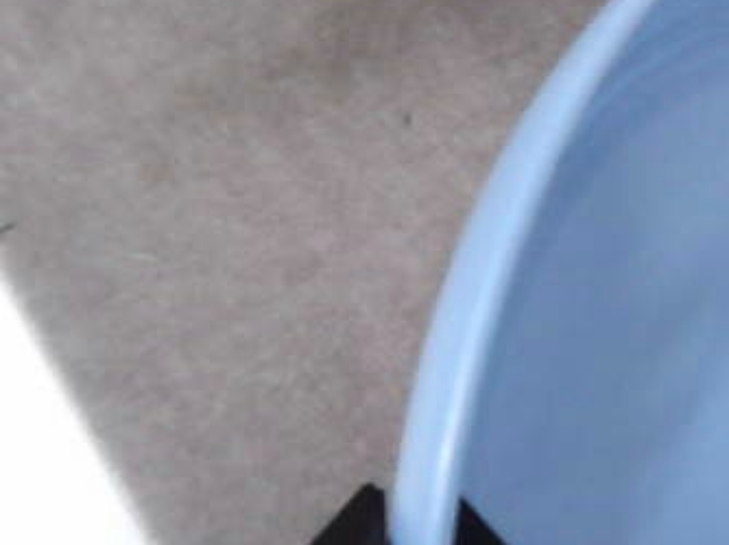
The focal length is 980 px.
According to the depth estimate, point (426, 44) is 0.337m from the camera.
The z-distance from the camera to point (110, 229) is 0.335m.
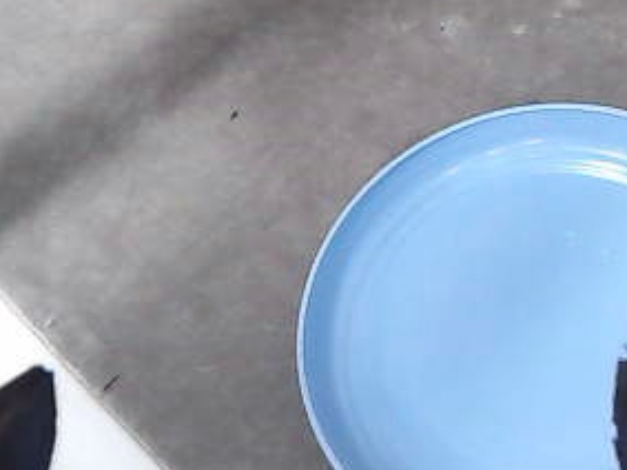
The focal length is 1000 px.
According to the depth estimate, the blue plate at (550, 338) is 0.413m from the camera.
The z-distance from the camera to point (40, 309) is 0.527m.
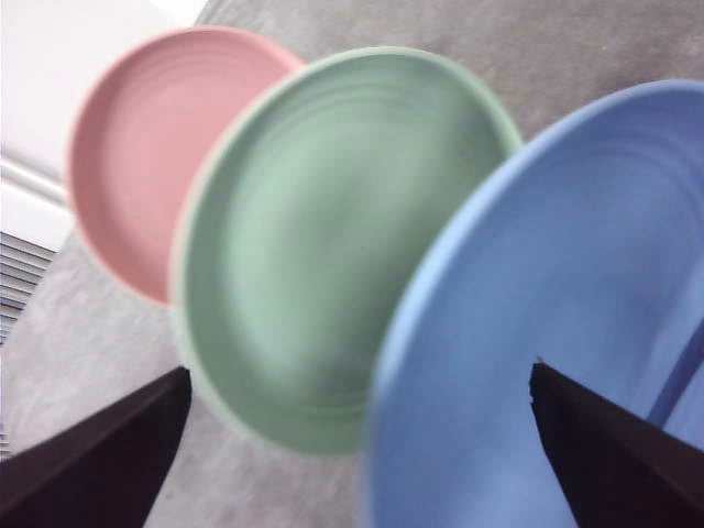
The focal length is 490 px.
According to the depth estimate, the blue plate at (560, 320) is 0.166m from the camera.
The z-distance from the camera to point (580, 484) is 0.100m.
